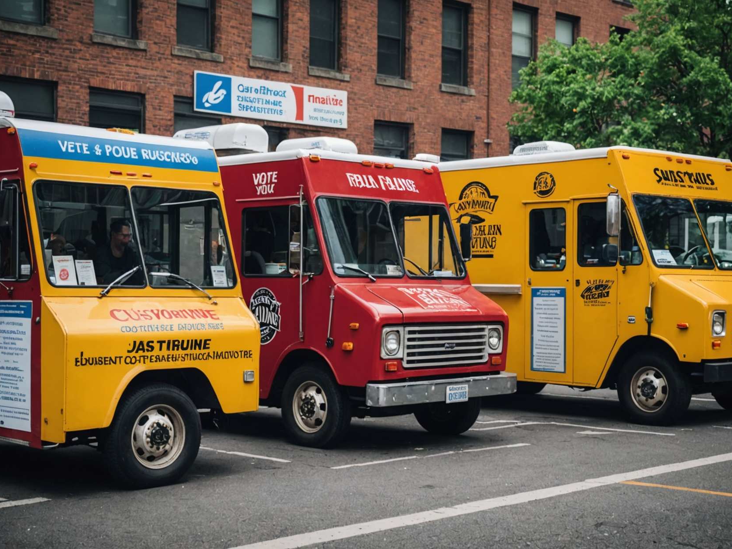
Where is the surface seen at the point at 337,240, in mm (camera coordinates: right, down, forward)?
(-290, -343, 10915)

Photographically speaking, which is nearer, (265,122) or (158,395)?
(158,395)

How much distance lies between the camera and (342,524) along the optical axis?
7278mm

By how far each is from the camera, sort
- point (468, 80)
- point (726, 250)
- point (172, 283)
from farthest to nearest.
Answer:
point (468, 80) > point (726, 250) > point (172, 283)

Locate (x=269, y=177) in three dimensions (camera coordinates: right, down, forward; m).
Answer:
(-1.02, -1.02, 11.43)

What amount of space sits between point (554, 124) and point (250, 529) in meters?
18.4

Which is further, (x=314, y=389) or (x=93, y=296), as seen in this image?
(x=314, y=389)

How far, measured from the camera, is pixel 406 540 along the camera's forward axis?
681cm

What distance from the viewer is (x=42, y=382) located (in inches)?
319

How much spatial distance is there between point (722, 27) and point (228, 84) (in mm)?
10682

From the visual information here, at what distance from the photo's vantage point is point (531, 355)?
13.5m

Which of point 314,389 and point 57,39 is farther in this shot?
point 57,39

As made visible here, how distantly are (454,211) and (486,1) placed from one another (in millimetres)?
14888

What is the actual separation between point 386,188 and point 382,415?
248 cm

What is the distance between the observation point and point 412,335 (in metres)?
10.4

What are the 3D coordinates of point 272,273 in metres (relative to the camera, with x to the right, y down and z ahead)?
(-0.99, -0.01, 11.52)

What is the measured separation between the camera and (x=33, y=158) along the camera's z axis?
27.6ft

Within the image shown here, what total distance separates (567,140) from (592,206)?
37.7 feet

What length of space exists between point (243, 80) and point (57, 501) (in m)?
15.8

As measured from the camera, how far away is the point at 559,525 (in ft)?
23.7

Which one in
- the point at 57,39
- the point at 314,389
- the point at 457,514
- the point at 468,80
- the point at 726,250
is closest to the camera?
the point at 457,514

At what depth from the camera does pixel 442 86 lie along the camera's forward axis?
26.9 meters

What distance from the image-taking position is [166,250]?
29.9 feet
